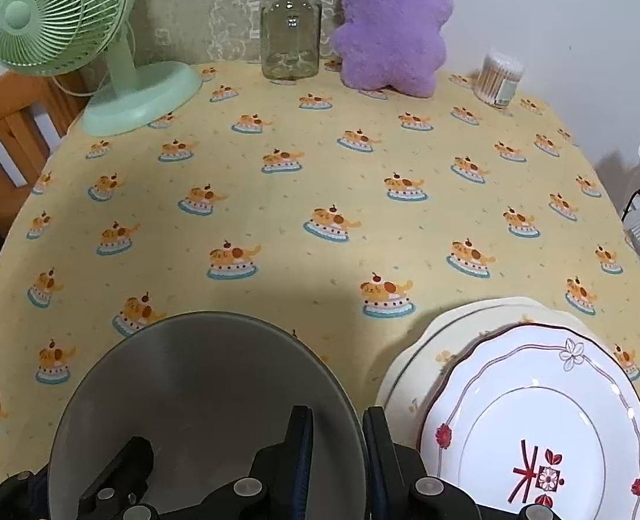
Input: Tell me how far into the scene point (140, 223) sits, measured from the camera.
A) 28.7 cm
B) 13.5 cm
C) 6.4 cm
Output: A)
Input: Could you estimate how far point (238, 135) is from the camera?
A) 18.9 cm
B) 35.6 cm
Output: B)
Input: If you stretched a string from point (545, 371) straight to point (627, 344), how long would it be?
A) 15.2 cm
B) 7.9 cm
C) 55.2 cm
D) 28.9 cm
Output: A)
